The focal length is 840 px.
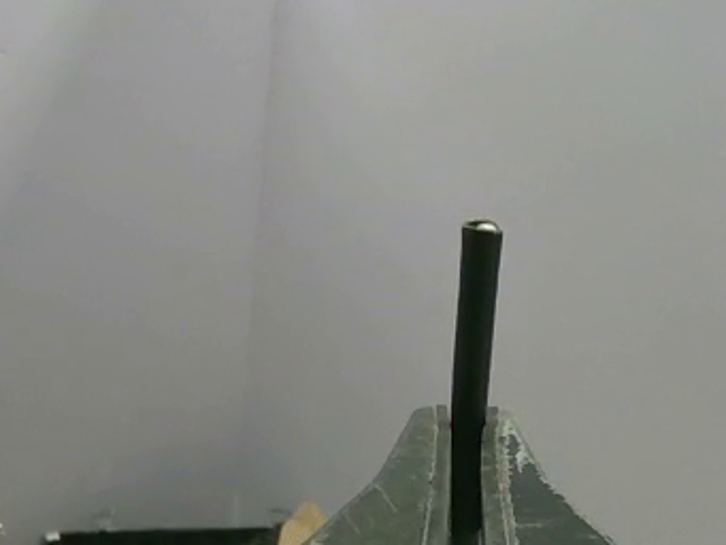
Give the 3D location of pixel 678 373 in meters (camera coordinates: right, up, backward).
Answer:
(0.245, -0.079, -0.625)

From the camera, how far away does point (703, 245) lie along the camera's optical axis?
0.611 meters

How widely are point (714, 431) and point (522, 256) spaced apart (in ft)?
0.742

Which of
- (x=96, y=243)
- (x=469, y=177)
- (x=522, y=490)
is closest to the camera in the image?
(x=522, y=490)

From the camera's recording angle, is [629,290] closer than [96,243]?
Yes

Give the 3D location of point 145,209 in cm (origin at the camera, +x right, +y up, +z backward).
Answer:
(-22.8, 6.5, -93.6)

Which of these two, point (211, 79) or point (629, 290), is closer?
point (629, 290)

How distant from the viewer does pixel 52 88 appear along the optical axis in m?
0.862

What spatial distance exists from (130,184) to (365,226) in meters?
0.249

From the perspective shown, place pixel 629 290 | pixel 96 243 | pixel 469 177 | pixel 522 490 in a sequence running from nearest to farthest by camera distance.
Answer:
1. pixel 522 490
2. pixel 629 290
3. pixel 469 177
4. pixel 96 243

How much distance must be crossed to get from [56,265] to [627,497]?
0.598 m

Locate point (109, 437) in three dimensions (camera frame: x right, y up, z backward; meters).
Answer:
(-0.273, -0.181, -0.945)

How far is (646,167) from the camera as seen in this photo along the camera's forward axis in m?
0.647

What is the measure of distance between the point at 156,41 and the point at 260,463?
49.0cm

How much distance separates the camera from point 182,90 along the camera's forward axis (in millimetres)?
942

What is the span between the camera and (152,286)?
0.953 m

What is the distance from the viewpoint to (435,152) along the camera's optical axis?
2.676 feet

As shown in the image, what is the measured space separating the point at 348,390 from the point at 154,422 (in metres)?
0.232

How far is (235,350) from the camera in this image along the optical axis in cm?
103.6

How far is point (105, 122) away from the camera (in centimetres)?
89.6

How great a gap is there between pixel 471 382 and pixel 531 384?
0.618 metres

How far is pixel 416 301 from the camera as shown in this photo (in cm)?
83.5

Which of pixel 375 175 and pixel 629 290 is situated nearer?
pixel 629 290
